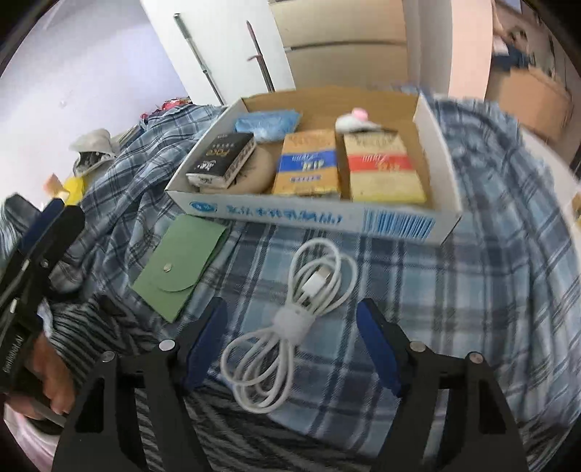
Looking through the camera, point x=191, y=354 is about 0.069 meters away.
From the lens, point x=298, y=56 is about 0.699 meters away.
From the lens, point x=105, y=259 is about 0.195 meters away.
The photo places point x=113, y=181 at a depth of 0.255 meters.
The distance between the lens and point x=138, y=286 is 0.177 meters.
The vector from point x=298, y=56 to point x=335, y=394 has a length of 1.060 meters.
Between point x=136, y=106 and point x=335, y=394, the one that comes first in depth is point x=335, y=394.
